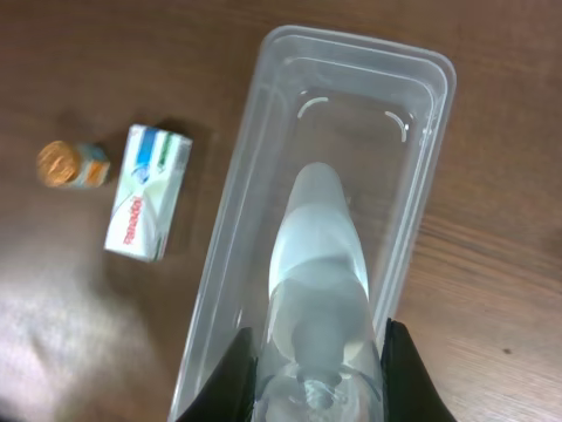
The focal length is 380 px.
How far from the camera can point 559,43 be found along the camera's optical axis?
1.029 feet

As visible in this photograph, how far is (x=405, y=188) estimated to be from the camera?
34.1 cm

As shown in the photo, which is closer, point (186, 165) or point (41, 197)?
point (186, 165)

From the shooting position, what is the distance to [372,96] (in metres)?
0.338

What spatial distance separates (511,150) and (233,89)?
261 millimetres

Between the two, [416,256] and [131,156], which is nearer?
[416,256]

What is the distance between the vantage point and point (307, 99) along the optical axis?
1.179ft

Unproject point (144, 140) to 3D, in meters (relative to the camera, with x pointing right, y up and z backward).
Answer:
(-0.129, 0.067, -0.366)

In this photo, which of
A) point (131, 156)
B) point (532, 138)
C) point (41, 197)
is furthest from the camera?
point (41, 197)

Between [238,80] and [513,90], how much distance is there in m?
0.251

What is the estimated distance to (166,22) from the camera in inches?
15.41

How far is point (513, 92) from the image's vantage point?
32.1cm

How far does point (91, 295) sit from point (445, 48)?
427mm

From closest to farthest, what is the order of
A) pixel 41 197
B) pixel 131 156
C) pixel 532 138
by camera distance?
1. pixel 532 138
2. pixel 131 156
3. pixel 41 197

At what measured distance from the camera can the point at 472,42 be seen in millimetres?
329

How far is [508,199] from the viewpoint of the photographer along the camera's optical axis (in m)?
0.322

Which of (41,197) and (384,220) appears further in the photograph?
(41,197)

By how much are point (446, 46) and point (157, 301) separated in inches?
14.55

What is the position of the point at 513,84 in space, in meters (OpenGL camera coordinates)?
(0.203, 0.110, -0.321)

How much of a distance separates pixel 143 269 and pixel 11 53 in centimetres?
28.7

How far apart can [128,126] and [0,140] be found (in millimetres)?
160

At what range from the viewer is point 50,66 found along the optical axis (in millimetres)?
420

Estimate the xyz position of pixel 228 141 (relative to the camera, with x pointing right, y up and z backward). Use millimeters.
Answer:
(-51, 69, -377)
